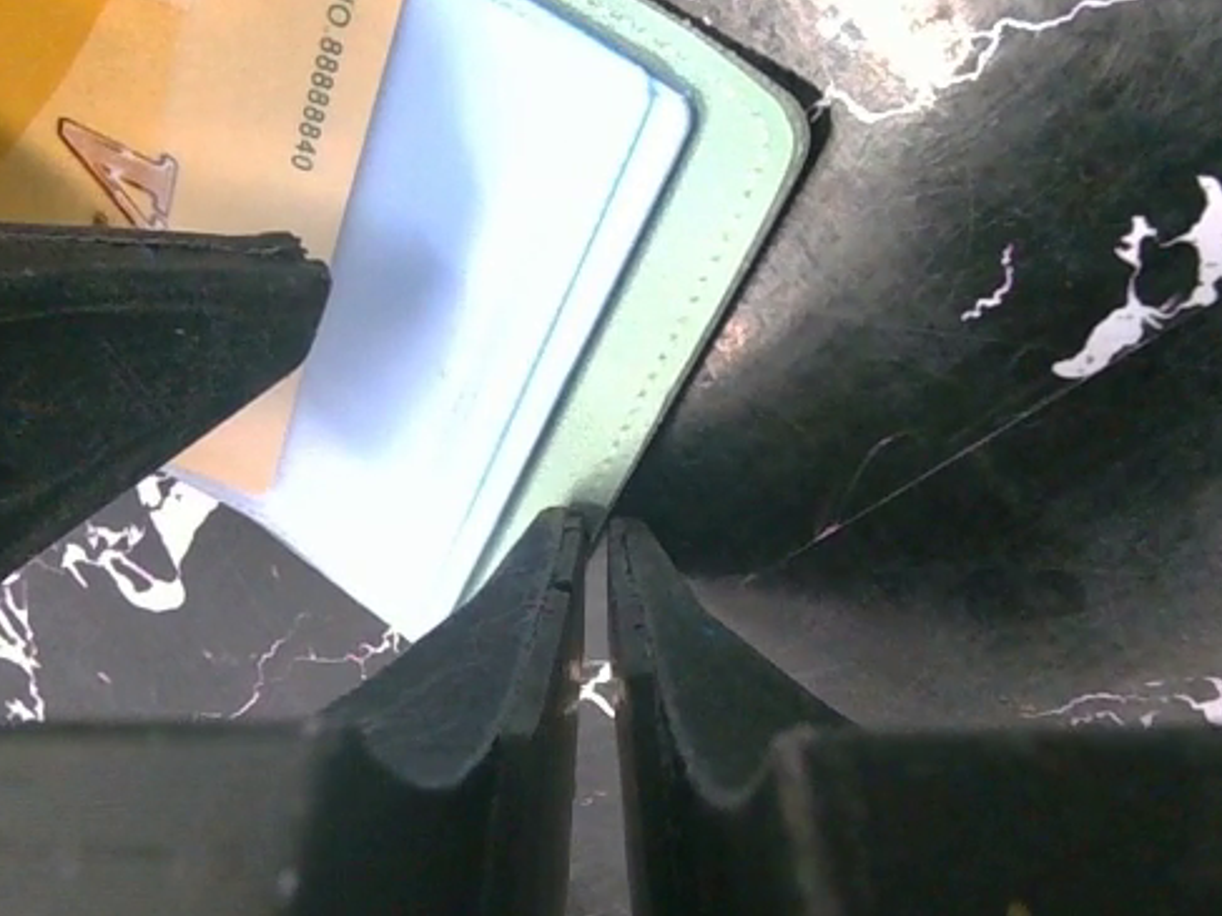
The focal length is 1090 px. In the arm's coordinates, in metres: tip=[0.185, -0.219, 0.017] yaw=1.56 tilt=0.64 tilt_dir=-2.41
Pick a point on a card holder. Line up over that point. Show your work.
Card holder: at (653, 129)
Where the gripper would land: (604, 524)
Offset right in the image ≈ 0.008 m
Offset up in the image ≈ 0.055 m
Image right, in the arm's axes = (cos(yaw), sin(yaw)) = (cos(1.56), sin(1.56)) = (0.011, 1.000)
Image up, in the arm's axes = (-sin(yaw), cos(yaw)) = (-1.000, 0.011)
Move = offset right · image right + offset up · image up = 0.008 · (0.011, 1.000) + 0.055 · (-1.000, 0.011) = (-0.055, 0.009) m
Goal = tip + move = (0.185, -0.219) + (-0.055, 0.009) = (0.130, -0.210) m
Distance to move = √((-0.055)² + 0.009²) = 0.056 m
Lined up before moving (within 0.02 m)? 0.056 ≥ 0.02, so no
